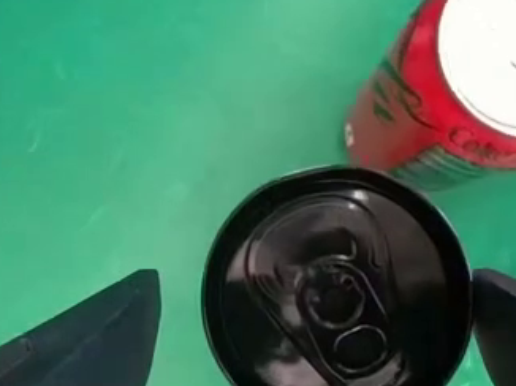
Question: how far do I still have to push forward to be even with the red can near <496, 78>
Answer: 6 centimeters forward.

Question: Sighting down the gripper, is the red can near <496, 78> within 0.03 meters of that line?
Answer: Nope.

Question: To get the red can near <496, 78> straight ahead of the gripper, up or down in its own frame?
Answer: Up.

